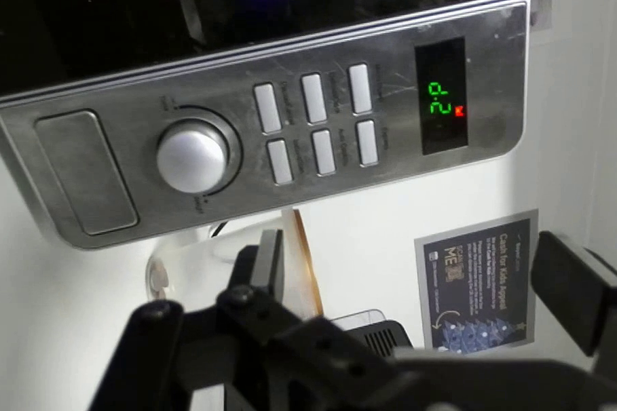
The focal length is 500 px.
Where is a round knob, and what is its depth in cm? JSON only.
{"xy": [192, 156], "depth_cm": 22.0}
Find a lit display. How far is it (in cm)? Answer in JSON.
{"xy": [443, 94], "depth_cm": 23.8}
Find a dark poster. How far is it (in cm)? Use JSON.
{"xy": [476, 283], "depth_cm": 95.4}
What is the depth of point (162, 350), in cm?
9.4
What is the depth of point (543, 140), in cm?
81.8
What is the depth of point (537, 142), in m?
0.82
